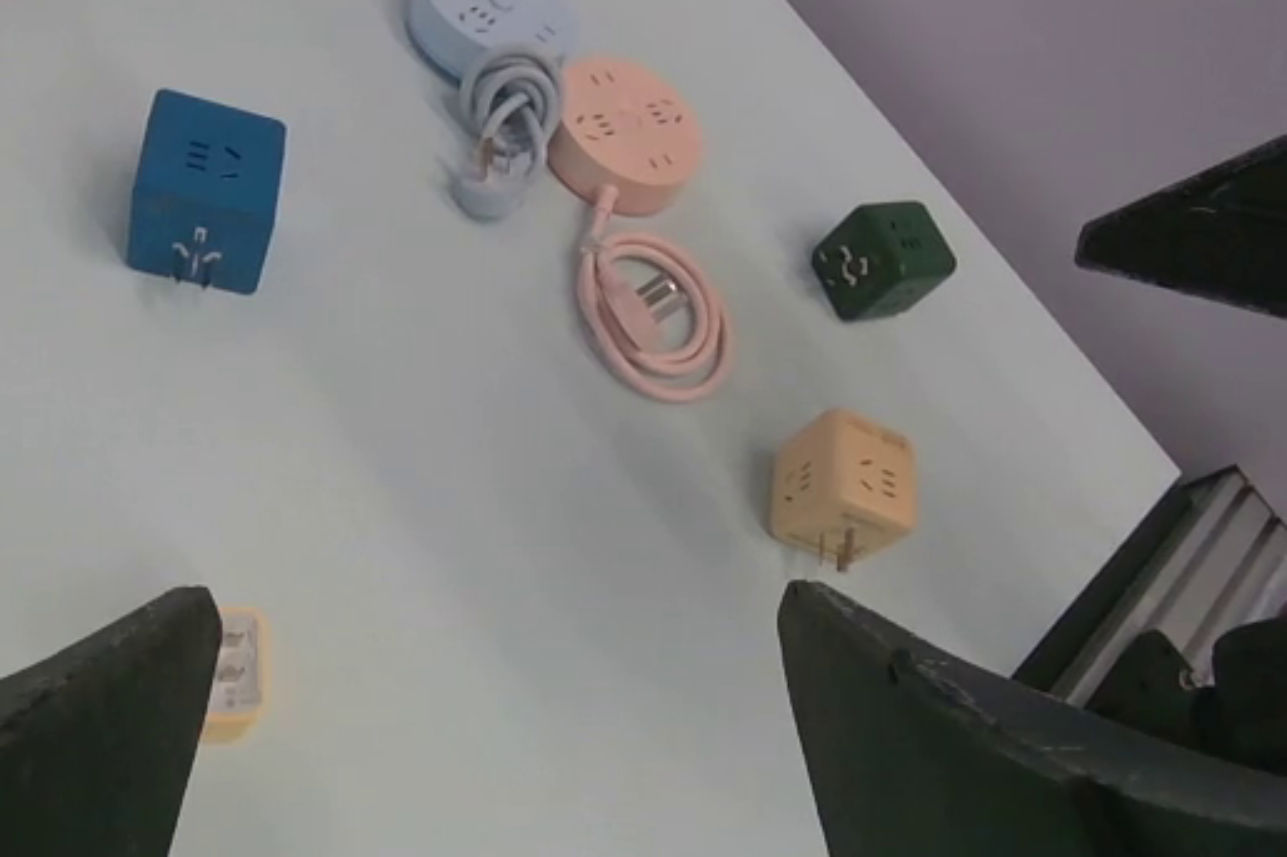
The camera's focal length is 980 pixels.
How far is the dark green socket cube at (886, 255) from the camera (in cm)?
58.6
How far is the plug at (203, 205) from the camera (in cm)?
42.9
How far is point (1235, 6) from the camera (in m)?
0.605
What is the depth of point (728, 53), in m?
0.702
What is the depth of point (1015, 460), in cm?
63.7
